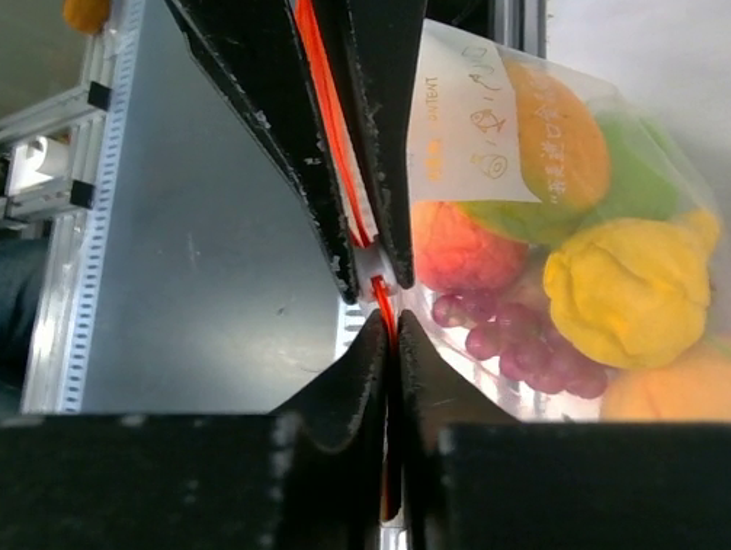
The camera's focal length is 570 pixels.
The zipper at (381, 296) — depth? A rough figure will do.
149 mm
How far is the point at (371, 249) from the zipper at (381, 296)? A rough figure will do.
14 mm
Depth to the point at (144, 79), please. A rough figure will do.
682 mm
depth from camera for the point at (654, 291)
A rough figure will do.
219 mm
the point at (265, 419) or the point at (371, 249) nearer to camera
the point at (265, 419)
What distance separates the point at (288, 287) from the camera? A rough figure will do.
474 mm
